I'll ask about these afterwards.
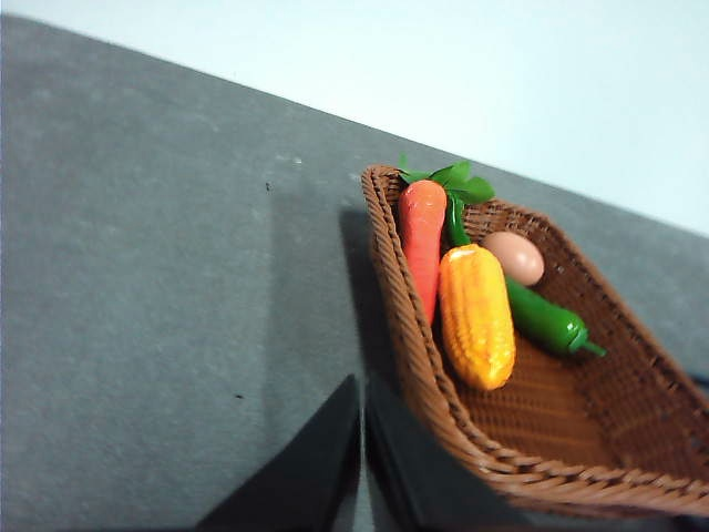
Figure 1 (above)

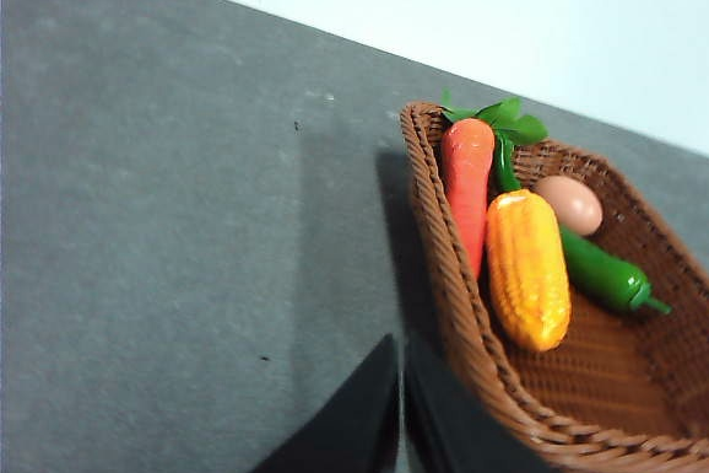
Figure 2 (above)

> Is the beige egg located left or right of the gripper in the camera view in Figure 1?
right
